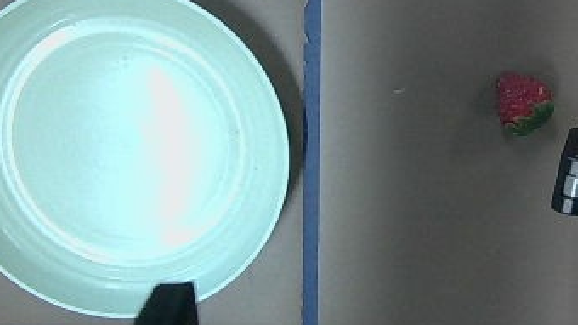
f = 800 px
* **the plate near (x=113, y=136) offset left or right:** 17.4 centimetres left
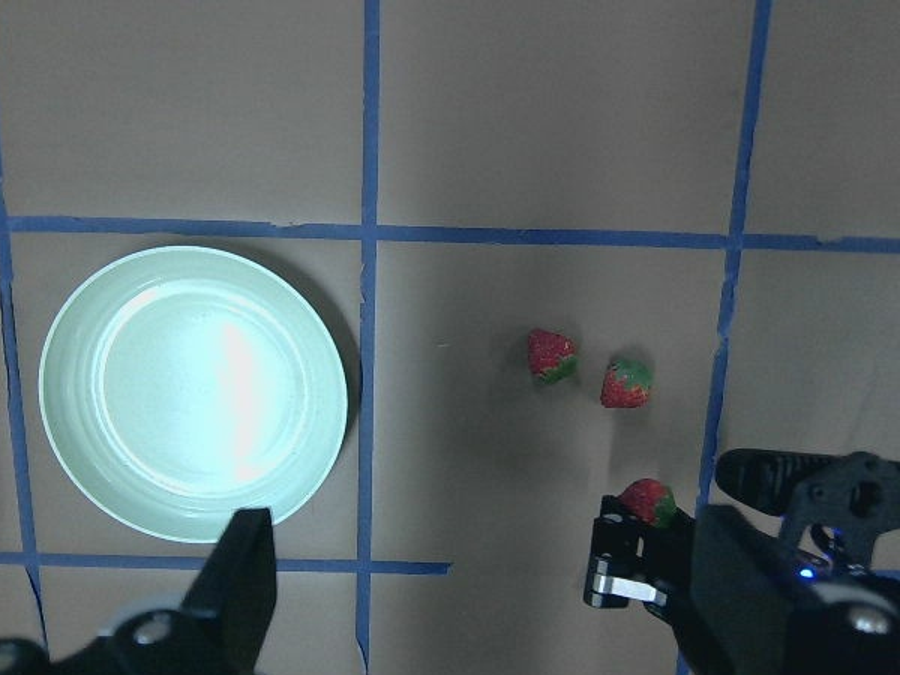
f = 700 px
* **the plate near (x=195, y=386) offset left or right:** 17.7 centimetres left
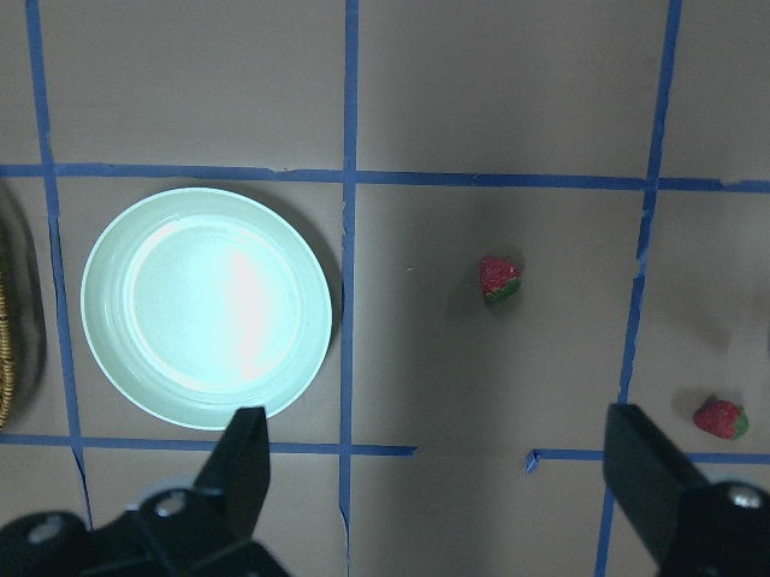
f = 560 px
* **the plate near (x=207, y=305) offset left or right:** 17.2 centimetres left
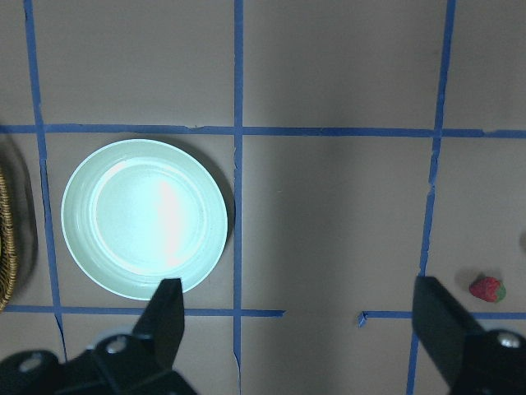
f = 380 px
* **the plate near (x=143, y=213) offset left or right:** 17.5 centimetres left
